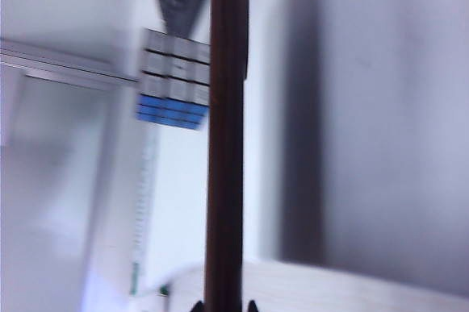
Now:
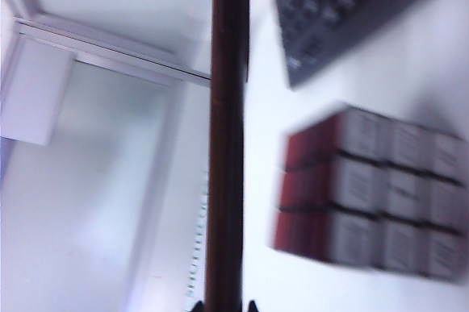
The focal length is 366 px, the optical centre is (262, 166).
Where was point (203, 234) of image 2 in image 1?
[143, 200]
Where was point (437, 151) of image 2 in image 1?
[198, 52]
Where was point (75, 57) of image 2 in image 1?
[26, 73]
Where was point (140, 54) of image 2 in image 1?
[80, 66]
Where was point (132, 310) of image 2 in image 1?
[92, 276]
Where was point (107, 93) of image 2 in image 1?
[55, 101]
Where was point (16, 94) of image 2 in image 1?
out of view
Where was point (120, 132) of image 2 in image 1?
[69, 132]
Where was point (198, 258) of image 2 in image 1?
[141, 219]
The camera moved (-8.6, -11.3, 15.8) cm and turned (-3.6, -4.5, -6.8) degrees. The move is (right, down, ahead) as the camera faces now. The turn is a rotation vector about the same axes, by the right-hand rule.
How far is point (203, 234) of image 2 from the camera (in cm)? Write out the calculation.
Match in image 1: (143, 200)
Lens distortion: small
With the camera's turn undone = (143, 200) rotated by (3.6, 4.5, 6.8) degrees = (173, 164)
Disparity in y = 164 - 234 = -70 px
Pixels from centre = 164 - 166 = -2 px
Depth = (focal length * move down - pixels from centre * move ahead) / disparity = (366 * (-11.3) - (-2) * 15.8) / (-70) = (-4135.8 - (-31.6)) / (-70) = -4104.2 / (-70) = 58.6 cm
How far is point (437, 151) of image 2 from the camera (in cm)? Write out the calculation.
Match in image 1: (198, 52)
Lens distortion: small
With the camera's turn undone = (198, 52) rotated by (3.6, 4.5, 6.8) degrees = (242, 22)
Disparity in x = 242 - 437 = -195 px
Pixels from centre = 242 - 262 = -20 px
Depth = (focal length * move right - pixels from centre * move ahead) / disparity = (366 * (-8.6) - (-20) * 15.8) / (-195) = (-3147.6 - (-316)) / (-195) = -2831.6 / (-195) = 14.5 cm
